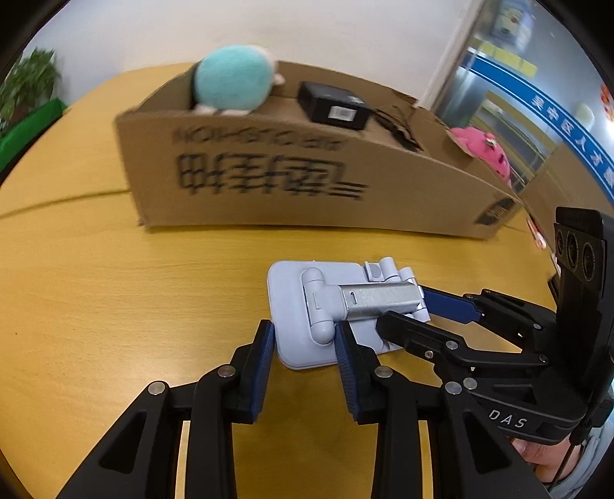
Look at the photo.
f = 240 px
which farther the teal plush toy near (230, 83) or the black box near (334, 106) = The black box.
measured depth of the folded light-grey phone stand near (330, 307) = 125 millimetres.
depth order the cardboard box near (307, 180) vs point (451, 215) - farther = Point (451, 215).
